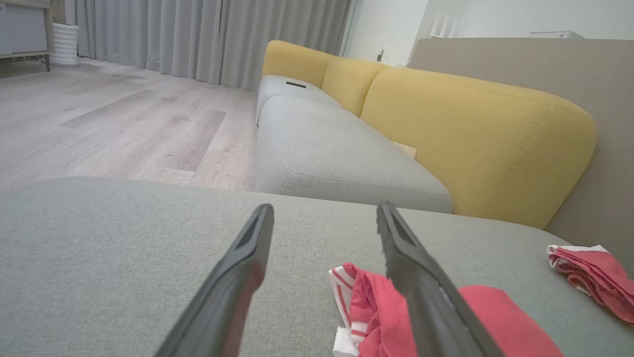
1. What is the depth value of the surface at column 222, row 113?
Maybe 2.26 metres.
2. Does the surface at column 380, row 296 lie farther from the camera than the surface at column 339, row 198? True or false?
false
3. How much distance separates the camera from the surface at column 237, row 165?
Estimated at 1.40 metres.
4. What is the distance between the camera and the surface at column 248, row 78?
3.54 metres, roughly.
5. how far away is the surface at column 364, row 146 from the camera in this shot
0.91 metres.
